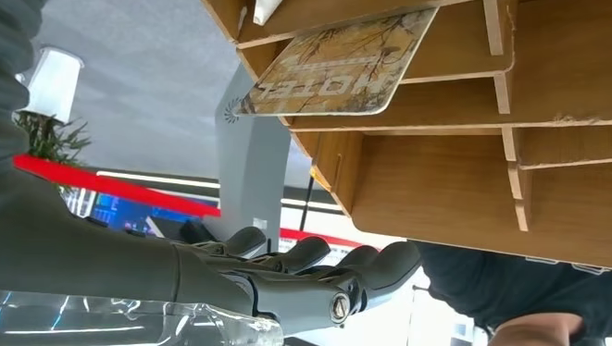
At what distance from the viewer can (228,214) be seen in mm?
1255

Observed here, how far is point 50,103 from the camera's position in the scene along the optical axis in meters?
2.588

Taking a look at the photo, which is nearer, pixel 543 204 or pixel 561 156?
pixel 561 156

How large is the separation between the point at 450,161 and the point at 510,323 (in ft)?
2.199

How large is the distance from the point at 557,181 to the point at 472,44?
107 mm

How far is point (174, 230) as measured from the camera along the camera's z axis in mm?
1227

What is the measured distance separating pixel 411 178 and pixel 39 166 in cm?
116.6

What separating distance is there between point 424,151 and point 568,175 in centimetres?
7.4

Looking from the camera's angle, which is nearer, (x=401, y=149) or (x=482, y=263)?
(x=401, y=149)

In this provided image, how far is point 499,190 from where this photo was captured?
214 mm

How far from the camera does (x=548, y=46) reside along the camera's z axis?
5.75 inches

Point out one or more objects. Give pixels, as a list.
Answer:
- cardboard divider box (550, 170)
- hotel room key card (337, 64)

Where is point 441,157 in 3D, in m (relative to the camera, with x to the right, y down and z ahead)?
(0.079, -0.009, 0.236)

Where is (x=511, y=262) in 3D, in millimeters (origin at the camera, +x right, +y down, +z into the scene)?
(375, 163, 738)

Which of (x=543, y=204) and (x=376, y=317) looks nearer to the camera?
(x=543, y=204)

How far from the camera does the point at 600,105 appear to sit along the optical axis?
131 mm

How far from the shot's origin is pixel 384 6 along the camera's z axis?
0.427 ft

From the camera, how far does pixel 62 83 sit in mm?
2667
